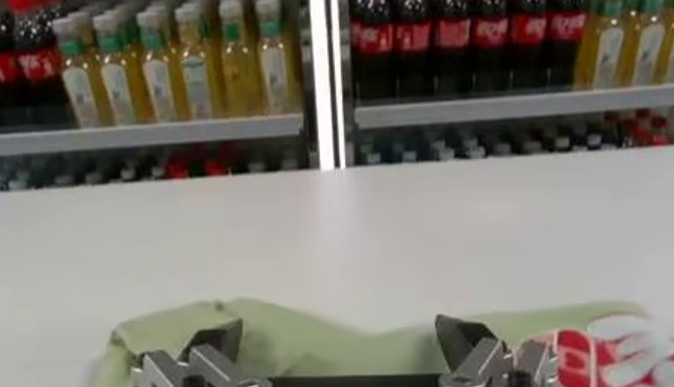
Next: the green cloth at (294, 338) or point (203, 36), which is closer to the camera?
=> green cloth at (294, 338)
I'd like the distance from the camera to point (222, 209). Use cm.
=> 42.1
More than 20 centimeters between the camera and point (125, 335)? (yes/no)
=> yes
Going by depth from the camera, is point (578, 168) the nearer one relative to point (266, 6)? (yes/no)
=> yes
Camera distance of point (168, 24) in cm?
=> 92.0
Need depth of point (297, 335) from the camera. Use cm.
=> 26.8
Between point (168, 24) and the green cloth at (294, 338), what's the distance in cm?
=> 81.1
